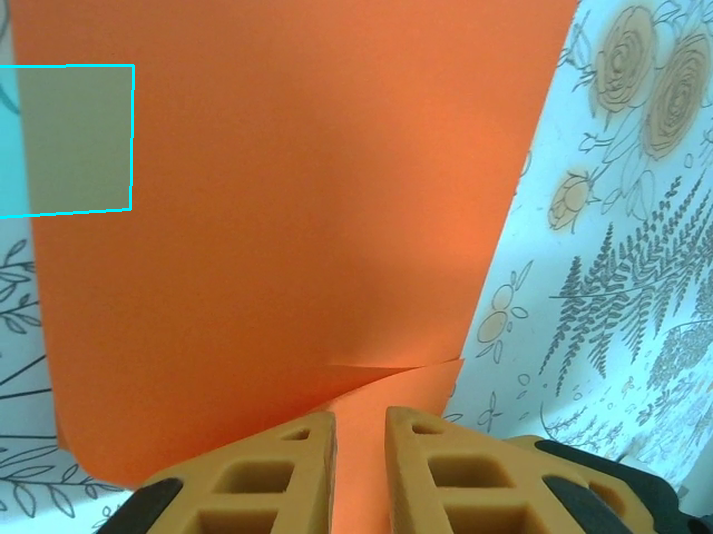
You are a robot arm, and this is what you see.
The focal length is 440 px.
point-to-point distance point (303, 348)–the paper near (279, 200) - 3.3 cm.
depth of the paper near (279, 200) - 7.5 cm.
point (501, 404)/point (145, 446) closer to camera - Point (145, 446).
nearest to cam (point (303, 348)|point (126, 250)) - Point (126, 250).
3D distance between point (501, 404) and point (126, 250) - 14.0 cm.
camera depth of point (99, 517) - 8.3 cm.
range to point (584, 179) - 13.1 cm.
